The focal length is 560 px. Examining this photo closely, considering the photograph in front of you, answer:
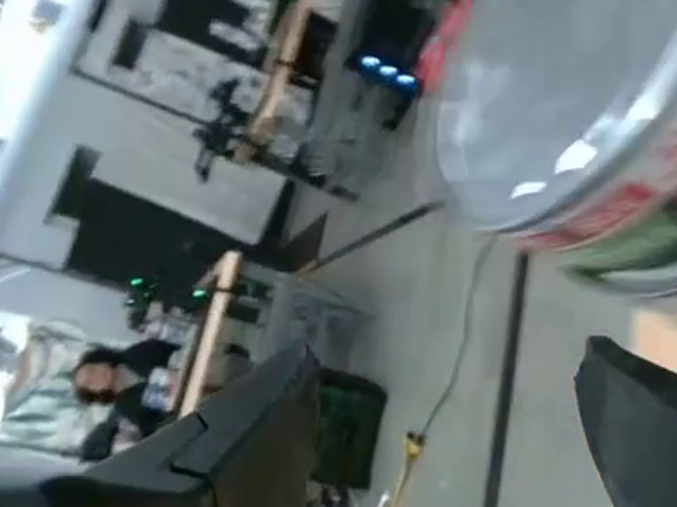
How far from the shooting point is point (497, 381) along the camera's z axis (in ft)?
6.317

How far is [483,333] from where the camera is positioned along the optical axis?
6.840 ft

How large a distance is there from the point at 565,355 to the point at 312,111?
2328 millimetres

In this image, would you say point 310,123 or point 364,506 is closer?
point 364,506

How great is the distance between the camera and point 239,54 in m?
3.497

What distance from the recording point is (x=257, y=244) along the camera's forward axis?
423.2 cm

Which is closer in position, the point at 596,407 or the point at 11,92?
the point at 596,407

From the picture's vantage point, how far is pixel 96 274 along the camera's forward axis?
3979 millimetres

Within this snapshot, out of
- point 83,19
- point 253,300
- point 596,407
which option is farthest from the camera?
point 83,19

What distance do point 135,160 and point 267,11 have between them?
1361 millimetres

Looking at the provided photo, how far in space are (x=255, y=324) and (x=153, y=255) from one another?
1.181 meters

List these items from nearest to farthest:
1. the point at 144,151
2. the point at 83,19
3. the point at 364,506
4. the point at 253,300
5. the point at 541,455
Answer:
the point at 541,455
the point at 364,506
the point at 253,300
the point at 83,19
the point at 144,151

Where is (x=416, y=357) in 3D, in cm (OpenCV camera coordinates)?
(35.5, 46.8, 249.8)

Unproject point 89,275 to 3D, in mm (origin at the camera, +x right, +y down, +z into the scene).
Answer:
(-1669, 155, 3954)

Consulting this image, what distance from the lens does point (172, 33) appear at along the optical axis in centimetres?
343.7

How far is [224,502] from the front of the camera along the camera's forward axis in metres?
0.063

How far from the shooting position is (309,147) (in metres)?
3.537

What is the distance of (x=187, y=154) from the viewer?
4.072 m

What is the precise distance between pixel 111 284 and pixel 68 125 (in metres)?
1.074

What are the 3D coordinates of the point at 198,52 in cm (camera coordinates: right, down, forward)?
(-85.3, -123.7, 358.5)

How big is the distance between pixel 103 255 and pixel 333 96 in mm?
1936

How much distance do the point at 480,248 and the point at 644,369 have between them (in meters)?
2.270

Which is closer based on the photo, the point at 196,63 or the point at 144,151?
the point at 196,63
